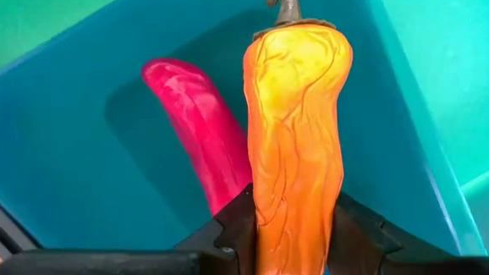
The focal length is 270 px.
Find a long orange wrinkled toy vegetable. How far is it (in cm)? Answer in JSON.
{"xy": [298, 56], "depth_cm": 7.6}
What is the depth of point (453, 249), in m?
0.181
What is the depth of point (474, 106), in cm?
17.4
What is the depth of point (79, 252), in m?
0.037
